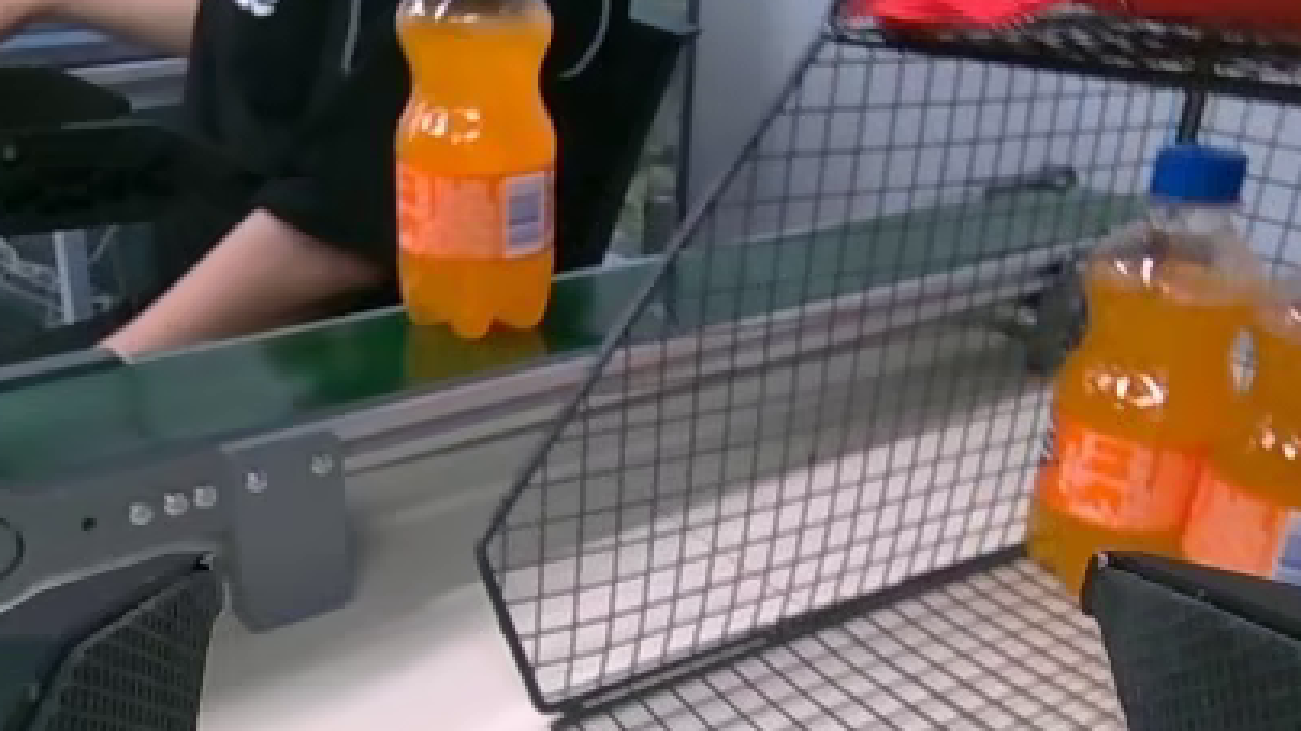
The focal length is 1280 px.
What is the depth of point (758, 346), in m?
0.550
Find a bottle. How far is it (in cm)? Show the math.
Position in the image: (474, 146)
Edge pixels: (404, 114), (549, 114)
Span in pixels = 549 - 404 = 145 px
Actual span ≈ 5.7 cm
Distance from the camera = focal length · actual span / span in pixels = 1280 · 5.7 / 145 = 50.3 cm
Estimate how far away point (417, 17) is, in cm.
48.7
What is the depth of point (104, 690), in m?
0.078
